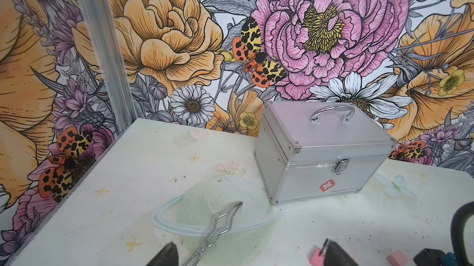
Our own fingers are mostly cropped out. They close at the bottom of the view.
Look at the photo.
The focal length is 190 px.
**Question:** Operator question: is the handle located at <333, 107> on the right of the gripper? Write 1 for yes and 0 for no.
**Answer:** 1

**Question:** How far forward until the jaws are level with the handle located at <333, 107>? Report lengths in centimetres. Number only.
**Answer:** 32.4

